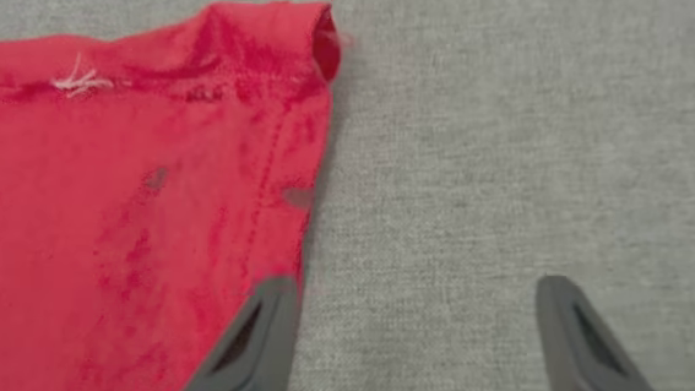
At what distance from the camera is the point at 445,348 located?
0.430 feet

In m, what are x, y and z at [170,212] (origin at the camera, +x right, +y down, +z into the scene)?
(-0.046, 0.005, 0.162)

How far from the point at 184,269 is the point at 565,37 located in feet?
0.396

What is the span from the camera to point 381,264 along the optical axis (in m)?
0.144

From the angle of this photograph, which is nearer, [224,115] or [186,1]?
[224,115]

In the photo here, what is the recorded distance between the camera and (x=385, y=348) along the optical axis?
0.440 ft

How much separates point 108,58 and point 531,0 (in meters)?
0.126

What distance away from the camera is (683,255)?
12.9 cm

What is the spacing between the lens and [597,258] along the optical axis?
134 mm

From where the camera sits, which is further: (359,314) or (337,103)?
(337,103)

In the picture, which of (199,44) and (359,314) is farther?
(199,44)

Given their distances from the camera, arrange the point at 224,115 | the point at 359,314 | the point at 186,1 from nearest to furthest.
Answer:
1. the point at 359,314
2. the point at 224,115
3. the point at 186,1

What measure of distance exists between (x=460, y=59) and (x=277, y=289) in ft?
0.328

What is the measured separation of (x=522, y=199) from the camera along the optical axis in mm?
145

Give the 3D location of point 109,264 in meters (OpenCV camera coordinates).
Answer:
(-0.061, 0.018, 0.159)

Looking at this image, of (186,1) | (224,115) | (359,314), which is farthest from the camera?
(186,1)

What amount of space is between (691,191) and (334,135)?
92 mm

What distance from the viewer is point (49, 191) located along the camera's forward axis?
0.578 ft

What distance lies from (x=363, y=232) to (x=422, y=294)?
0.074 feet

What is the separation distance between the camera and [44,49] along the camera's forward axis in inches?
7.85

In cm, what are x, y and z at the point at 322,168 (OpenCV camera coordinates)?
(-0.6, -0.7, 16.2)

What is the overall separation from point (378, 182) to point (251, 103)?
1.69 inches

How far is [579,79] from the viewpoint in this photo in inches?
6.26
